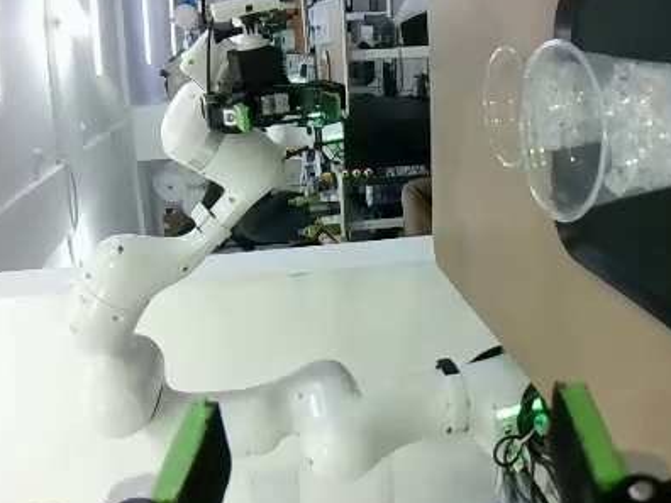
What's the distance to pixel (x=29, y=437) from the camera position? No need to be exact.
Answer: 1.4 m
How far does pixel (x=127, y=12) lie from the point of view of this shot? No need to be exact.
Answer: 4.8 m
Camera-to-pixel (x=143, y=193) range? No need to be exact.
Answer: 5.4 m
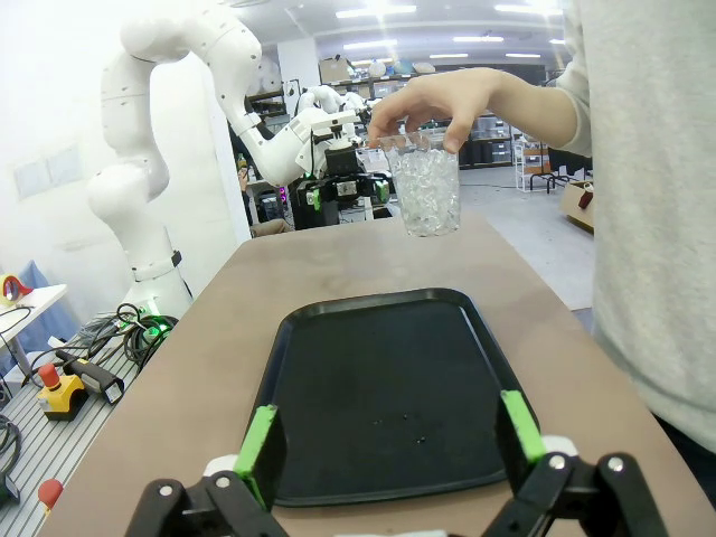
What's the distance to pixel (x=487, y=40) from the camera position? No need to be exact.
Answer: 5.3 m
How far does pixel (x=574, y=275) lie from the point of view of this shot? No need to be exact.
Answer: 2.5 m
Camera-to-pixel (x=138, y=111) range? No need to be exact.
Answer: 0.7 m
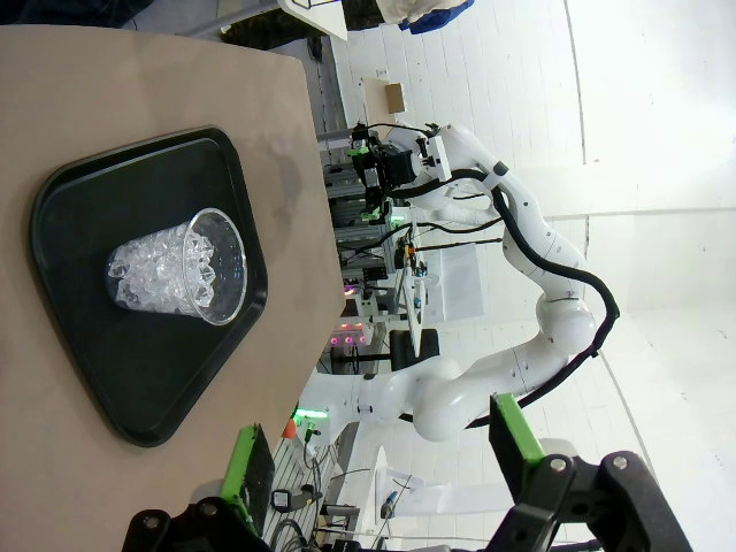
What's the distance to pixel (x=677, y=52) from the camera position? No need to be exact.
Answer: 2.5 m
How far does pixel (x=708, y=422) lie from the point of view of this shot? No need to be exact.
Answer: 2.2 m
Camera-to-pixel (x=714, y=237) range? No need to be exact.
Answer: 3.1 m
